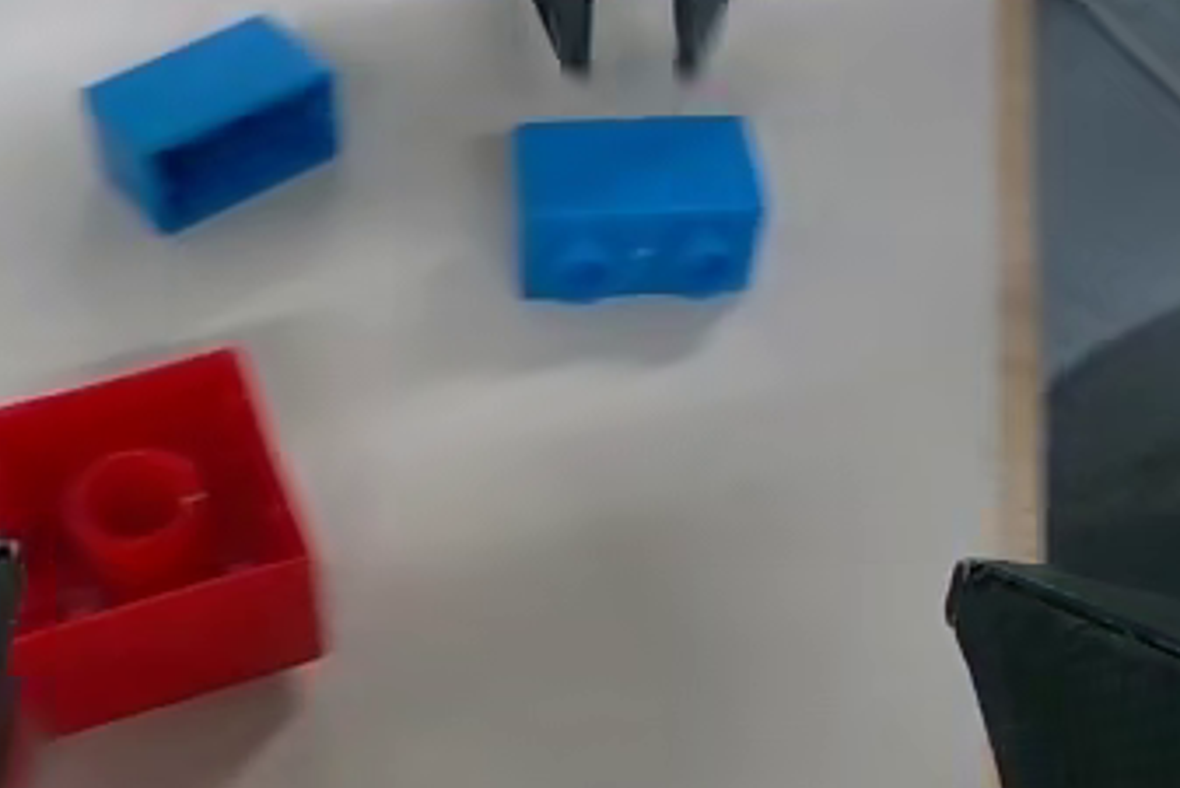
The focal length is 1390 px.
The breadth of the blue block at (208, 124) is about 1 inch.
